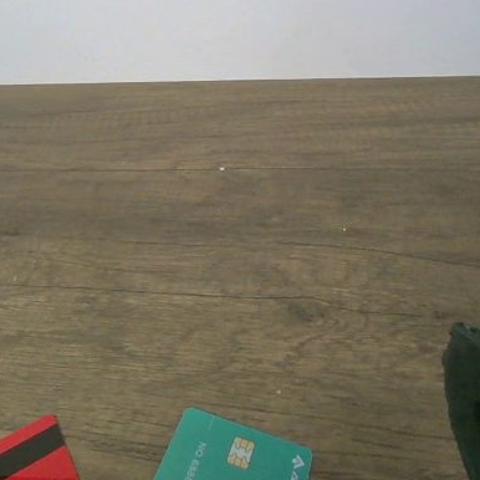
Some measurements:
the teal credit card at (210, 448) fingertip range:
12.0 centimeters
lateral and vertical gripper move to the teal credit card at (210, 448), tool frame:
left by 0.2 centimeters and down by 10.6 centimeters
